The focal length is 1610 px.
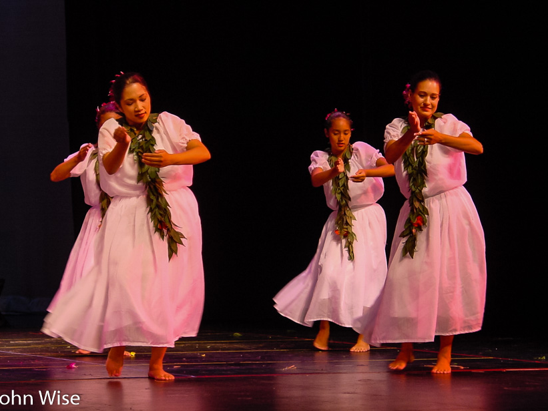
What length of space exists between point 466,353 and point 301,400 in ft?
11.1

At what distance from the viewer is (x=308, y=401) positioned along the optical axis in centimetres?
543

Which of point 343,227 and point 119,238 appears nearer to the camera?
point 119,238

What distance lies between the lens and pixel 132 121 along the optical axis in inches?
273

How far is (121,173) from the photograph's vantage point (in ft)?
22.4

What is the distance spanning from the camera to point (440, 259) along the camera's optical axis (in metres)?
7.26

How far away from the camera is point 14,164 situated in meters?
16.7

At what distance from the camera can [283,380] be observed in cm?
652

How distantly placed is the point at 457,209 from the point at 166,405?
8.02 ft

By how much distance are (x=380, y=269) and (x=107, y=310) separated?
365cm

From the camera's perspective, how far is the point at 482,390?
19.1ft

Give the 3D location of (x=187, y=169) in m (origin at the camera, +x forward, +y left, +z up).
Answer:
(7.38, 0.40, 0.16)

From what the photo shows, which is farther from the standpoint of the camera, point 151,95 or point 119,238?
point 151,95

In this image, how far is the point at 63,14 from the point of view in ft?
54.8

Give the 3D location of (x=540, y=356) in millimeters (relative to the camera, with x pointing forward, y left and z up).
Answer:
(8401, -1399, -792)

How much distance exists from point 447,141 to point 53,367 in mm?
2186

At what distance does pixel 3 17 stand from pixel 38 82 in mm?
759

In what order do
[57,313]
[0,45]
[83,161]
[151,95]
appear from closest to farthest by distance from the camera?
[57,313] → [83,161] → [151,95] → [0,45]

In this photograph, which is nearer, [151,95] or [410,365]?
[410,365]

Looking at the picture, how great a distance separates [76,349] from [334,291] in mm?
1591

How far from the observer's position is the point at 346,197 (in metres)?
10.1

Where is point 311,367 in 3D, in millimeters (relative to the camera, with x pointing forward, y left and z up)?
(7604, -177, -770)

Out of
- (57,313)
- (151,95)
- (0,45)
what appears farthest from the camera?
(0,45)
